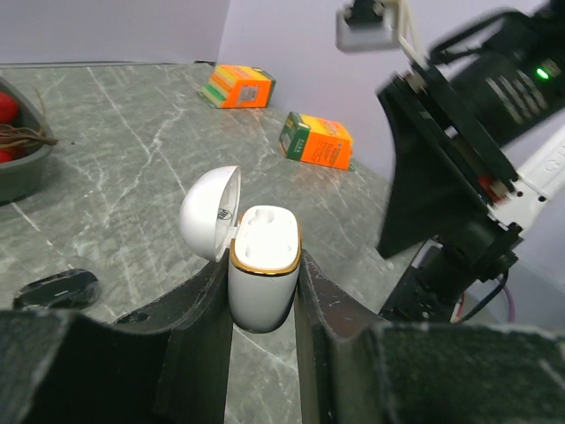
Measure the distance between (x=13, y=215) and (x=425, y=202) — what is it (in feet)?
1.35

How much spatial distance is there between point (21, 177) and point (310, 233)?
36.3 cm

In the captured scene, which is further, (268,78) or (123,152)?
(268,78)

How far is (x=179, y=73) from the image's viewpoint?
2.654ft

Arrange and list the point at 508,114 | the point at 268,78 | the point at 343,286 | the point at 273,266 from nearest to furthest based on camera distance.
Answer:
the point at 273,266, the point at 508,114, the point at 343,286, the point at 268,78

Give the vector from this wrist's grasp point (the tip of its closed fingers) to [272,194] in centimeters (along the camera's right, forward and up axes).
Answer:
(-0.9, 41.4, 4.9)

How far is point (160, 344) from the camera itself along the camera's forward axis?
51mm

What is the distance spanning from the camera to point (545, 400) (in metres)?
0.03

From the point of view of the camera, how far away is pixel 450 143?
0.20m

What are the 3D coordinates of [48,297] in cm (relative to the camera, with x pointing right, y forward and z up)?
(-20.0, 29.3, -7.1)

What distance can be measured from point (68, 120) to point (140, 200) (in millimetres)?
207

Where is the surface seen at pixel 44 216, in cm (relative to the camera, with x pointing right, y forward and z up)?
(-26.5, 38.3, -0.3)

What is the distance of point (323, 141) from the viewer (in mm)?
663

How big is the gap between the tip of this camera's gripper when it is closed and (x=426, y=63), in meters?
0.14

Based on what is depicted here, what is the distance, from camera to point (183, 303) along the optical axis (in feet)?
0.29

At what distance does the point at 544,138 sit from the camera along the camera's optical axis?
1.988 ft

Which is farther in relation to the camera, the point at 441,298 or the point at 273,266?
the point at 441,298

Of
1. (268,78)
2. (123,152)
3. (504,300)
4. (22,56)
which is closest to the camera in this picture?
(123,152)

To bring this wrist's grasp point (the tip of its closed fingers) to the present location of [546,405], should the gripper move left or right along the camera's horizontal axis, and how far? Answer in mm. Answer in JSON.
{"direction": "right", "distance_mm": 29}

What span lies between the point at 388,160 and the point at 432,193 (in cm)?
58.6

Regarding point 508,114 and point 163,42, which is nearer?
point 508,114

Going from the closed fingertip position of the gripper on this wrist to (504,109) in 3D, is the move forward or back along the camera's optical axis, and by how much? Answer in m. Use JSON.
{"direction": "forward", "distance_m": 0.040}

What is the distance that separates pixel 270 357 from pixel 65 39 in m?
0.71

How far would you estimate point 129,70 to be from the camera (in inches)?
28.87

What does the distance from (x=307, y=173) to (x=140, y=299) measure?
1.305ft

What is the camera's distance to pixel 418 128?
205 mm

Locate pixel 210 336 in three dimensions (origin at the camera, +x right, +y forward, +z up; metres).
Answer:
(-0.017, 0.085, -0.030)
